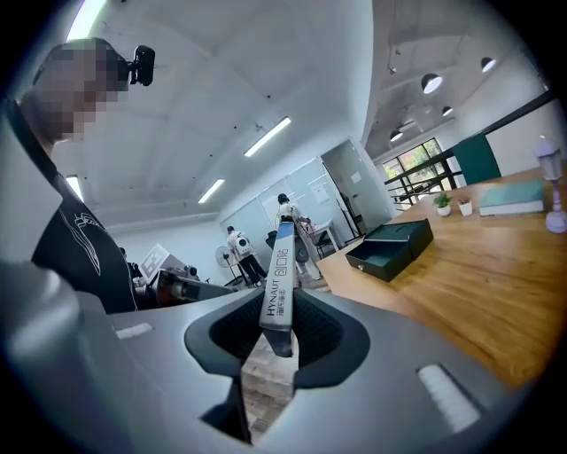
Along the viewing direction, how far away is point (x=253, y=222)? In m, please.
4.46 m
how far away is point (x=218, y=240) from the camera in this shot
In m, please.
4.89 m
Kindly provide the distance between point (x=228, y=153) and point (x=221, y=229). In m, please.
3.02 m
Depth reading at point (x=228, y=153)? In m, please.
3.36 m
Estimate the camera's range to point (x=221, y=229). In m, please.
5.19 m
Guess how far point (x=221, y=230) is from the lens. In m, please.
5.20 m
